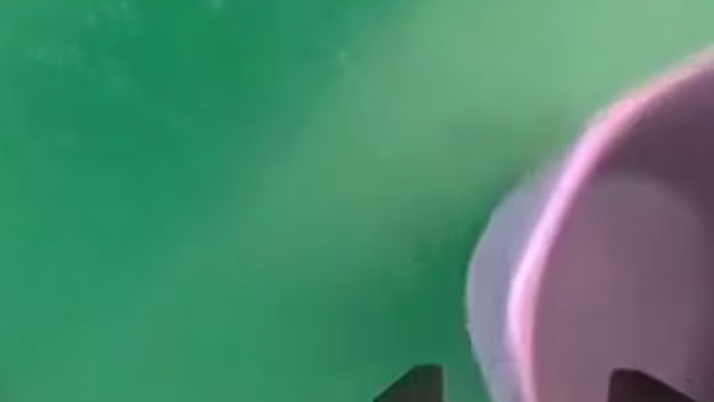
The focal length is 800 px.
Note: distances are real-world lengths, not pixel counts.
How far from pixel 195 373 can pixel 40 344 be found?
0.126 ft

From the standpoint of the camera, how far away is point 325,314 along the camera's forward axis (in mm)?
212

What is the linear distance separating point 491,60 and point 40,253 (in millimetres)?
127

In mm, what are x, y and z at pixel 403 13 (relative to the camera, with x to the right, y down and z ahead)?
(13, -50, 216)

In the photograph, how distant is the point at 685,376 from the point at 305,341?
4.13 inches

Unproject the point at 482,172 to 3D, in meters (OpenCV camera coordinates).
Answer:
(0.035, -0.008, 0.215)

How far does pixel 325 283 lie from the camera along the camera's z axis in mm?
212

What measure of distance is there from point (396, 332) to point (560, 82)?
8.2 cm

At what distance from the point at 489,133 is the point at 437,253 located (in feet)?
0.117

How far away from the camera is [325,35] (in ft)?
0.706

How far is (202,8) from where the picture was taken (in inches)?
8.43

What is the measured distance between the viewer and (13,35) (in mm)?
212

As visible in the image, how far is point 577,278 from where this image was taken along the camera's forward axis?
8.25 inches

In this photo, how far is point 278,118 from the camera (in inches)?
8.41

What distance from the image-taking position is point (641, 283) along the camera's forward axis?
21.0 centimetres

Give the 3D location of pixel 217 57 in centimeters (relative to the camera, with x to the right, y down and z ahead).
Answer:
(-3.5, -3.6, 21.4)

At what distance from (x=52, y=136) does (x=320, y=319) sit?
8.1cm

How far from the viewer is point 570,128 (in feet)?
0.712
